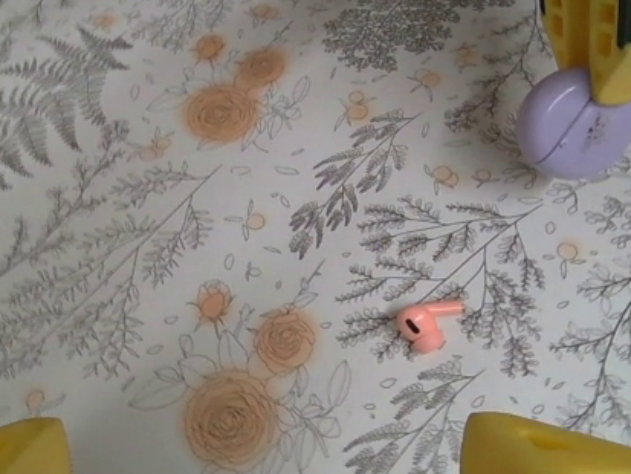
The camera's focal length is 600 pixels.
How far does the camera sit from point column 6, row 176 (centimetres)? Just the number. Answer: 32.0
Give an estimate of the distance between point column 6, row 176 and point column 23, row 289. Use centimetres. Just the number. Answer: 7.6
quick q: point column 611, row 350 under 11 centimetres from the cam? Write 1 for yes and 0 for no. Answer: 0
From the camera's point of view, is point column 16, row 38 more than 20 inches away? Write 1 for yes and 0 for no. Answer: 0
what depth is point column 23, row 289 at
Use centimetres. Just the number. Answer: 28.4
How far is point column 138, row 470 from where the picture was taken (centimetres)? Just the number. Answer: 24.2
